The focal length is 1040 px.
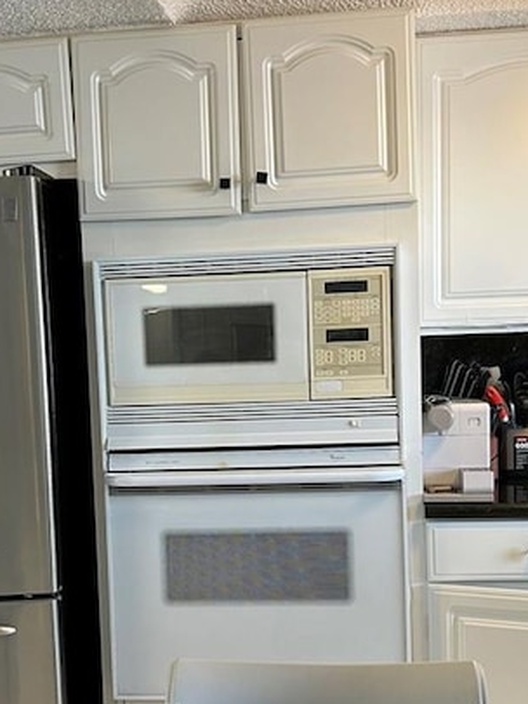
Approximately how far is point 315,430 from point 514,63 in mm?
1104

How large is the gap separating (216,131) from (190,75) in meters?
0.15

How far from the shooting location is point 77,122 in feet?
8.79

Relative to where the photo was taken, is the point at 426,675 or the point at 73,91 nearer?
the point at 426,675

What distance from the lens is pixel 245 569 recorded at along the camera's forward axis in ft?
8.64

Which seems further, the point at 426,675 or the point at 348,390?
the point at 348,390

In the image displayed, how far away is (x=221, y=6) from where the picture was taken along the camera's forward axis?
2601 millimetres

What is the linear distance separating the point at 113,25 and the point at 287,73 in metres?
0.45

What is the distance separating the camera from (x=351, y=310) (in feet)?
8.63

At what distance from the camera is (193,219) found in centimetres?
269

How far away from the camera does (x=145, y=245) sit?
106 inches

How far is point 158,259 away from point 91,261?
18 centimetres

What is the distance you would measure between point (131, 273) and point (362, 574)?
966mm

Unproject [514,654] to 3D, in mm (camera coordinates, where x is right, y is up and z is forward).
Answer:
(638, -769, 2603)

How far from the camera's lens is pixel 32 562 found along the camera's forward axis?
2.47 m

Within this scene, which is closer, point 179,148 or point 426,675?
point 426,675

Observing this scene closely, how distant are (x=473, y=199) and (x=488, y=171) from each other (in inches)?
3.2

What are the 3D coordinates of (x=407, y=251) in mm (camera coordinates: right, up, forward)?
(361, 251, 2665)

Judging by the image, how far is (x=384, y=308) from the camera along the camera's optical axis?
2623 mm

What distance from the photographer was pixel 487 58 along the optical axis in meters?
2.83

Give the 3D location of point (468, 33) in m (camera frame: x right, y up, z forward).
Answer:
(0.54, 0.83, 2.83)
